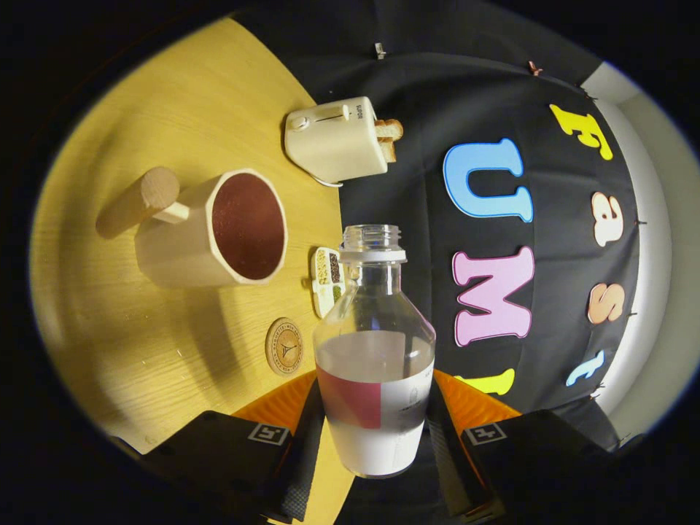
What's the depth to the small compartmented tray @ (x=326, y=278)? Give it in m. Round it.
0.45 meters
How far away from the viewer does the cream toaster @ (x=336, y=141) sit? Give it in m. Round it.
0.36 meters
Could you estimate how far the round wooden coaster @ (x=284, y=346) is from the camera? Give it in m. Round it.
0.29 meters
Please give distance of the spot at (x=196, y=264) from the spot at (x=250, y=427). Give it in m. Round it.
0.09 meters
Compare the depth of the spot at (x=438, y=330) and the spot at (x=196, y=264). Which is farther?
the spot at (x=438, y=330)
